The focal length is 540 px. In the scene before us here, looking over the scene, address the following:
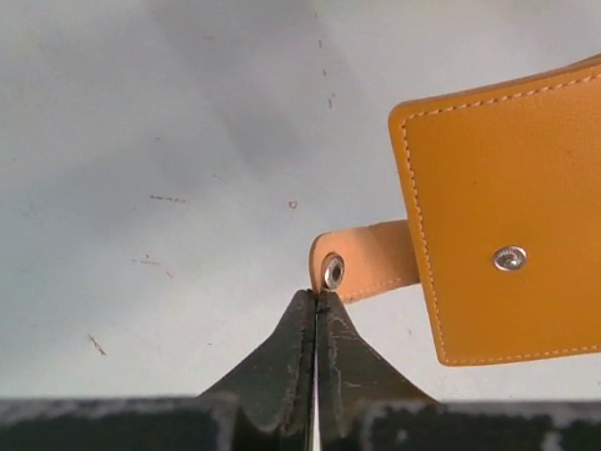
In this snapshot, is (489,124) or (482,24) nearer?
(489,124)

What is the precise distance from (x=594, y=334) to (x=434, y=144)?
0.088 meters

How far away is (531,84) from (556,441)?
0.335 ft

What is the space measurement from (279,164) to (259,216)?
28mm

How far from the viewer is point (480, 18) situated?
31.6cm

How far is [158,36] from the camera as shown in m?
0.247

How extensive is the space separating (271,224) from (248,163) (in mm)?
31

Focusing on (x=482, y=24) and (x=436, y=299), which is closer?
(x=436, y=299)

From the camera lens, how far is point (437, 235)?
14.4 centimetres

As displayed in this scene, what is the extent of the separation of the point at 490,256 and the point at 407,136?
46 millimetres

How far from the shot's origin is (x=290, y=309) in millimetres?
127

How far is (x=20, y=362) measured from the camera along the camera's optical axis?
208mm

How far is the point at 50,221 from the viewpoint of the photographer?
0.220m

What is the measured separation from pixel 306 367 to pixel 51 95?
0.617 feet

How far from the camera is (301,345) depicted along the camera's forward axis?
0.102m

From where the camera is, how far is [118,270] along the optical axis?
0.225m

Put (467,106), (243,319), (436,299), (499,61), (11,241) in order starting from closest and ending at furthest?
(467,106)
(436,299)
(11,241)
(243,319)
(499,61)

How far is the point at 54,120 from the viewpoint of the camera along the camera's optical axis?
22.7 centimetres

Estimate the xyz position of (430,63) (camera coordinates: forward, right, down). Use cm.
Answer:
(29.8, 7.3, -9.0)

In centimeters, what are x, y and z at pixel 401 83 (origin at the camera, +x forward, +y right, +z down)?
(28.9, 5.5, -7.7)

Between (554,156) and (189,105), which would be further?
(189,105)

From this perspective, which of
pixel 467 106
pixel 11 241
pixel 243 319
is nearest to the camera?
pixel 467 106

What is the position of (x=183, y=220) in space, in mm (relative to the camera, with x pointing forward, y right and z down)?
(238, -51, -2)
